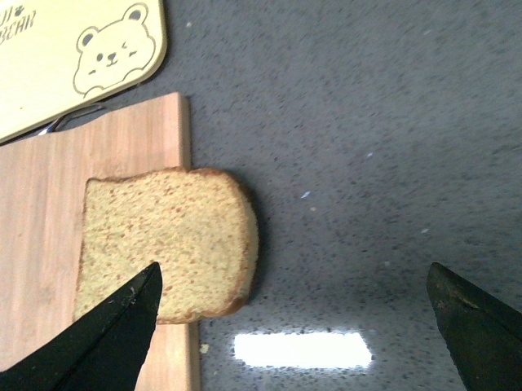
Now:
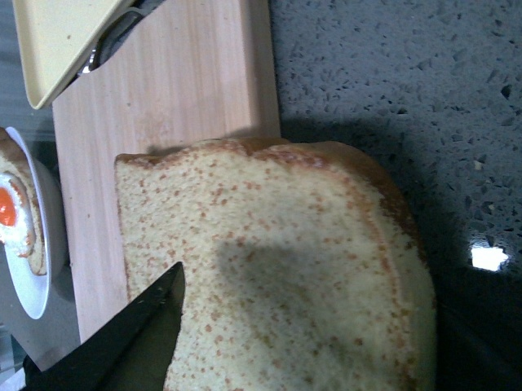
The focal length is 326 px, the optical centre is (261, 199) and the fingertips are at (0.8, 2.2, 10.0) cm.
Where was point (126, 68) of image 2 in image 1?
[92, 135]
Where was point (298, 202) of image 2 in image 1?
[208, 188]
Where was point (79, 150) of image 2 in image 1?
[22, 185]
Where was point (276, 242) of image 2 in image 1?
[197, 206]
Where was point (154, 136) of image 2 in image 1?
[110, 172]
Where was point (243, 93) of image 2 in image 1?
[177, 152]
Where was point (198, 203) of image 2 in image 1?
[155, 196]
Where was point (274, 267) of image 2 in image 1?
[196, 217]
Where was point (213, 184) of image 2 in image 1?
[165, 186]
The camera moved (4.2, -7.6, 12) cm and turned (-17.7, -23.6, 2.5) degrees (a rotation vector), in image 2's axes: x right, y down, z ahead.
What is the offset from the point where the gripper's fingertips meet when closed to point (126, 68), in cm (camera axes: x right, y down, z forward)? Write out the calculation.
Match in image 1: (92, 135)
Lens distortion: small
Without the rotation = (92, 135) rotated by (17.7, 23.6, -2.5) degrees = (227, 39)
Shift in x = 227 - 126 = 101 px
Pixels from centre = 227 - 261 = -34 px
Depth = (focal length × move right - pixels from centre × move ahead) / shift = (326 × 4.2 - (-34) × 12) / 101 = (1369.2 - (-408)) / 101 = 1777.2 / 101 = 17.6 cm
Right of the camera = (x - centre x) × depth / focal length = (126 - 261) × 17.6 / 326 = -7.3 cm
Down from the camera = (y - centre y) × depth / focal length = (68 - 199) × 17.6 / 326 = -7.1 cm
Offset = (right, down, depth) - fingertips = (-7.3, -7.1, 17.6) - (0.8, 2.2, 10.0) = (-8.1, -9.3, 7.6) cm
Between the fingers? no
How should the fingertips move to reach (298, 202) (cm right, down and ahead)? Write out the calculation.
Match in image 1: (208, 188)
Lens distortion: small
Without the rotation = (208, 188) rotated by (17.7, 23.6, -2.5) degrees = (344, 79)
Shift in y = 79 - 202 = -123 px
Pixels from centre = 79 - 199 = -120 px
Depth = (focal length × move down - pixels from centre × move ahead) / shift = (326 × (-7.6) - (-120) × 12) / (-123) = (-2477.6 - (-1440)) / (-123) = -1037.6 / (-123) = 8.4 cm
Right of the camera = (x - centre x) × depth / focal length = (298 - 261) × 8.4 / 326 = 1.0 cm
Down from the camera = (y - centre y) × depth / focal length = (202 - 199) × 8.4 / 326 = 0.1 cm
Offset = (right, down, depth) - fingertips = (1.0, 0.1, 8.4) - (0.8, 2.2, 10.0) = (0.2, -2.1, -1.6) cm
Between the fingers? no
